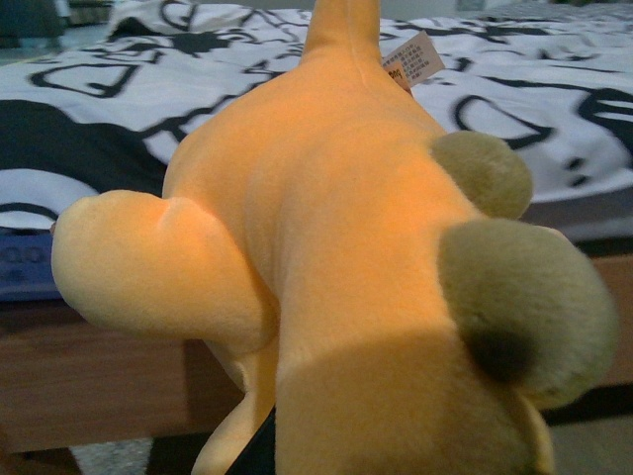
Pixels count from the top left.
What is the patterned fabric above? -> The patterned fabric is above a brown, wood-like panel.
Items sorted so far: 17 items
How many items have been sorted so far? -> 17 items have been sorted so far.
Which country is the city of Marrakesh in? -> Morocco
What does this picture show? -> It shows a close-up of an orange-yellow stuffed toy in front of black and white patterned fabric.
I'm wondering how far the orange-yellow plush animal seen at (336,227) is from pixel (235,294). [centimetres] -> 5
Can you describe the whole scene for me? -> A soft orange-yellow plush toy fills most of the view, with rounded limbs, a tag and two fuzzy olive-coloured parts. Behind it is fabric with a bold black and white pattern, and below that is a brown surface that looks like wood.
